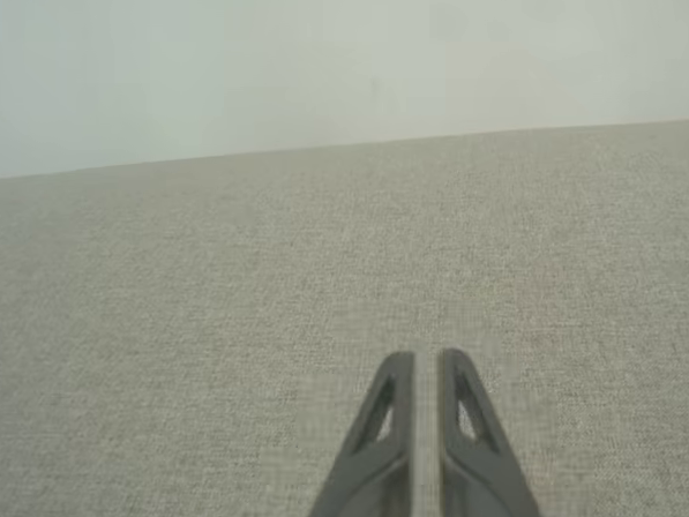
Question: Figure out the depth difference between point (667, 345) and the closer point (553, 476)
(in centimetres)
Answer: 3.3

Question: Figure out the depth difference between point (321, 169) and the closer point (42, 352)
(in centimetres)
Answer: 13.8

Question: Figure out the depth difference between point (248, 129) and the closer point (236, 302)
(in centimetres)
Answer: 39.9

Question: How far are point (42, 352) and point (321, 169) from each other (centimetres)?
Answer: 20.3

